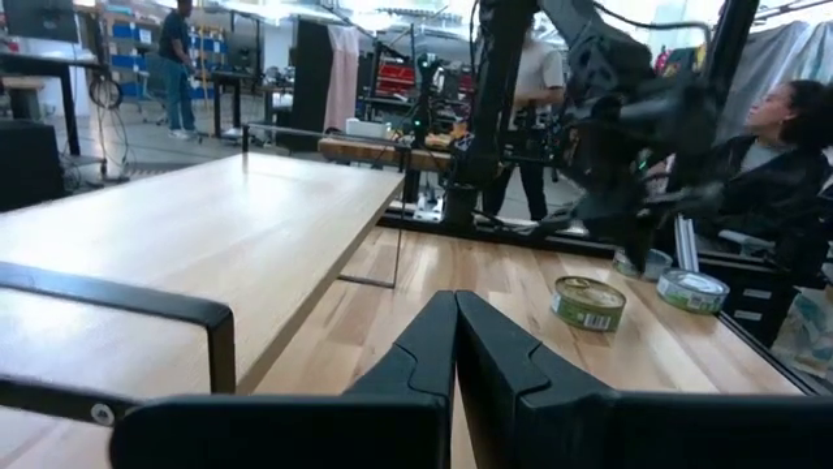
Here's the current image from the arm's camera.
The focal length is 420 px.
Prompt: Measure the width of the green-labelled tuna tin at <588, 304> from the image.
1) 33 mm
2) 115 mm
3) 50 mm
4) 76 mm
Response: 4) 76 mm

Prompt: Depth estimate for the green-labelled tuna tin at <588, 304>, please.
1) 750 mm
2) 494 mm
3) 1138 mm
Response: 2) 494 mm

